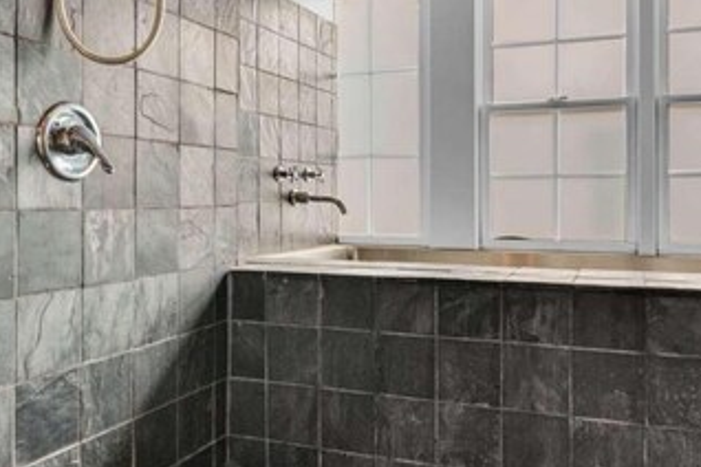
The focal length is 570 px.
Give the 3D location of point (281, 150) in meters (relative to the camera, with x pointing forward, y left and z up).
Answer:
(2.25, 0.27, 0.34)

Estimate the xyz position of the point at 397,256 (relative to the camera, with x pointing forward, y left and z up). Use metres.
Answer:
(2.68, -0.22, -0.09)

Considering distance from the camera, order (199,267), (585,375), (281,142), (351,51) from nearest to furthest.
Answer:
(585,375), (199,267), (281,142), (351,51)

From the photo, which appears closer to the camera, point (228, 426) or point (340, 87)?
point (228, 426)

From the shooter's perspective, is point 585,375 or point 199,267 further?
point 199,267

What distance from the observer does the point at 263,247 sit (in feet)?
7.02

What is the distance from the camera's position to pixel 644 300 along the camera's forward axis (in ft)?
4.66

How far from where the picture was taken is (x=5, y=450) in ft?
4.12

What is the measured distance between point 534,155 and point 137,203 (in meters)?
1.69

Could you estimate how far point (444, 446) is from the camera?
1.62m

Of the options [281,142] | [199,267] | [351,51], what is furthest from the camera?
[351,51]

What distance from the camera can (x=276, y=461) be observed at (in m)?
1.83

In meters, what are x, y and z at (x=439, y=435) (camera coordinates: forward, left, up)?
(1.62, -0.25, -0.54)

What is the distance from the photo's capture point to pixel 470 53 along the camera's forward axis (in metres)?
2.51

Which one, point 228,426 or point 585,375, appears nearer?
point 585,375

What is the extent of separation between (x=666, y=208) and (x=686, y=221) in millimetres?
89

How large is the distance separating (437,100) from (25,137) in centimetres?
177

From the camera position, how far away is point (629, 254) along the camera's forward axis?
2.35 metres

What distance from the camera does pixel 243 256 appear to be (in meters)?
2.00

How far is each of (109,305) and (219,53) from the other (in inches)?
34.4

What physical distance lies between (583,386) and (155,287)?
116cm

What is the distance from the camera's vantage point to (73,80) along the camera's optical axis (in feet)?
4.42

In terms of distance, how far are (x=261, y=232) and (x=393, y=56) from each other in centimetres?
112
